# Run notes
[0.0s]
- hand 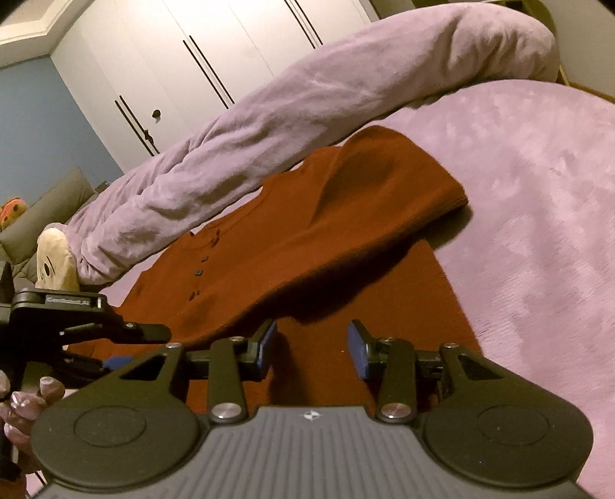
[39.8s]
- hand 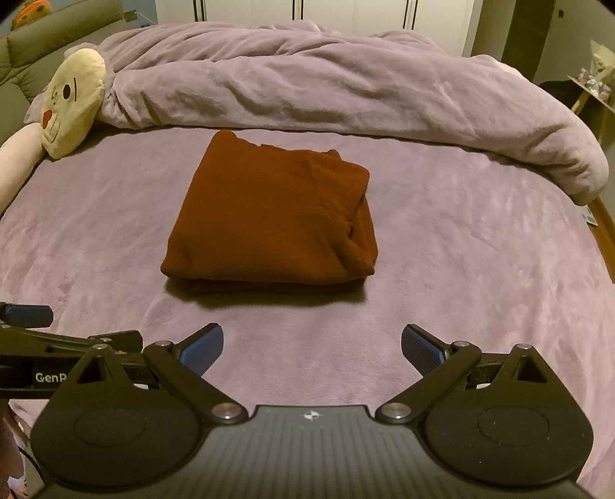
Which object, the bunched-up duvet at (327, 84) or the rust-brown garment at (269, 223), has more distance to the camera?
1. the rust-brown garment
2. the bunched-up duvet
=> 2.
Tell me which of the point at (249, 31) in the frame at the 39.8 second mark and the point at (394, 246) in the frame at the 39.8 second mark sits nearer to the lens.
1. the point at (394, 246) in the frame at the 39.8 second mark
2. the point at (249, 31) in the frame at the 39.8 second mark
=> 1.
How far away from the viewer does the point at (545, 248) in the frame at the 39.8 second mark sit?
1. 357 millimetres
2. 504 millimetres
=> 1.
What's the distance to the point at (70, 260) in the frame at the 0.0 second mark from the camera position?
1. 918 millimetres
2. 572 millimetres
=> 2.
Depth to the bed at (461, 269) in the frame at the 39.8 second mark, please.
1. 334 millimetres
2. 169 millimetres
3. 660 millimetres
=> 1.
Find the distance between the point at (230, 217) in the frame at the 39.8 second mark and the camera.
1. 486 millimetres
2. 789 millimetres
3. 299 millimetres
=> 3.
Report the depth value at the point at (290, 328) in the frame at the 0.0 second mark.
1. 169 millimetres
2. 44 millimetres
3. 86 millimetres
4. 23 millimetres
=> 1.
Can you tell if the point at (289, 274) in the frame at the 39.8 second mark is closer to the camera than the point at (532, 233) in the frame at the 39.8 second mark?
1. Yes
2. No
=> 1.
